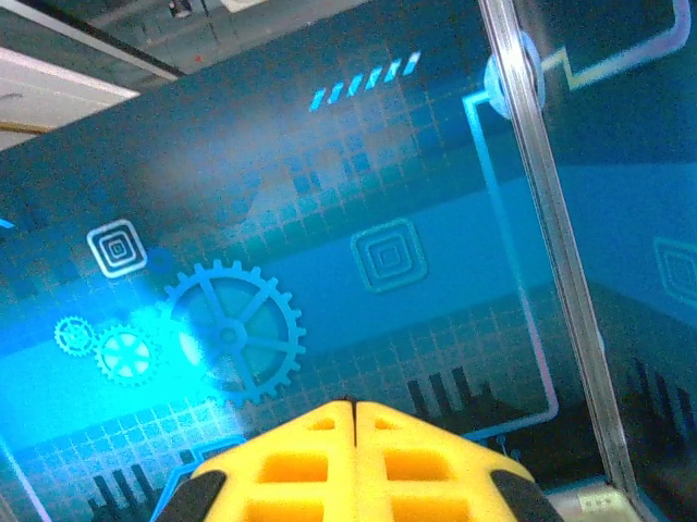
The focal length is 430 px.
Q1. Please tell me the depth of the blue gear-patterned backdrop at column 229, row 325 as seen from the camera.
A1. It's roughly 0.783 m from the lens.

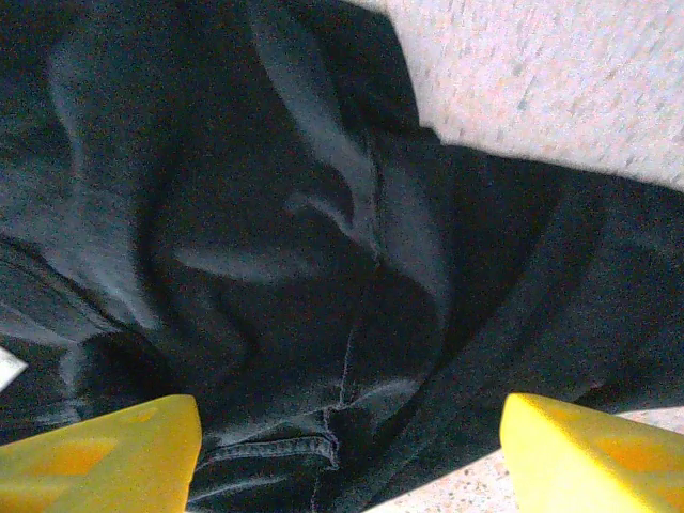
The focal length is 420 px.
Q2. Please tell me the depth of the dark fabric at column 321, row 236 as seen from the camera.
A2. It's roughly 0.192 m from the lens.

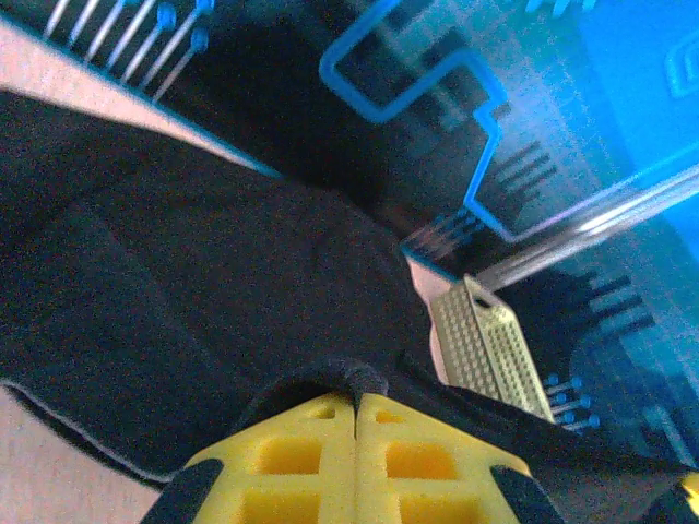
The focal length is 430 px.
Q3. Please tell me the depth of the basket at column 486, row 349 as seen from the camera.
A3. It's roughly 0.665 m from the lens.

